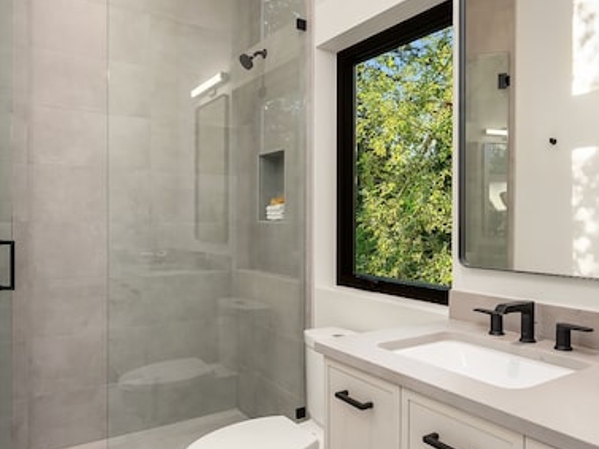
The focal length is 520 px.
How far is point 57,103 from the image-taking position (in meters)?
2.77

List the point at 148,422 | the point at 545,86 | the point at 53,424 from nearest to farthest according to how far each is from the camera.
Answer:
1. the point at 545,86
2. the point at 148,422
3. the point at 53,424

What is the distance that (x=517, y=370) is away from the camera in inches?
51.7

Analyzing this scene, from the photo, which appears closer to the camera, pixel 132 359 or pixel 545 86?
pixel 545 86

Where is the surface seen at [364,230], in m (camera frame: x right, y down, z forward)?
(0.33, 0.03, 2.52)

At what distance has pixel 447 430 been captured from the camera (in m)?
1.00

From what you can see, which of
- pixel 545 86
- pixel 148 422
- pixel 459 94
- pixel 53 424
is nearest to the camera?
pixel 545 86

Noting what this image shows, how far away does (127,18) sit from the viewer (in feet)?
7.25

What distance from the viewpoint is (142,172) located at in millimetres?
2273

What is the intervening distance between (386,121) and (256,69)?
66cm

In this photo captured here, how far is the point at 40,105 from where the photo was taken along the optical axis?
2732 mm

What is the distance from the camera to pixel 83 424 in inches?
109

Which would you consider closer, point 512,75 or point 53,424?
point 512,75

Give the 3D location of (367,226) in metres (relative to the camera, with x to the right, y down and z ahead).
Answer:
(0.34, 0.01, 2.50)

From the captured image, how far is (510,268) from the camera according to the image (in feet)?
5.03

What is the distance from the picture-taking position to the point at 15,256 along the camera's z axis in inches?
103

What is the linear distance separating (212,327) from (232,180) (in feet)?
2.23

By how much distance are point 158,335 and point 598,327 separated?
1699mm

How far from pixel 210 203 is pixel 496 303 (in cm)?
133

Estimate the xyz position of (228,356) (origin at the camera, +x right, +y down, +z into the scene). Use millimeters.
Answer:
(-326, 616, 2412)

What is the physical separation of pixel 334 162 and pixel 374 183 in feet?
0.89

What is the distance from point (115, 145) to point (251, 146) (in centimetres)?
59

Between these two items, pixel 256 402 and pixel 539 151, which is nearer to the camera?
pixel 539 151
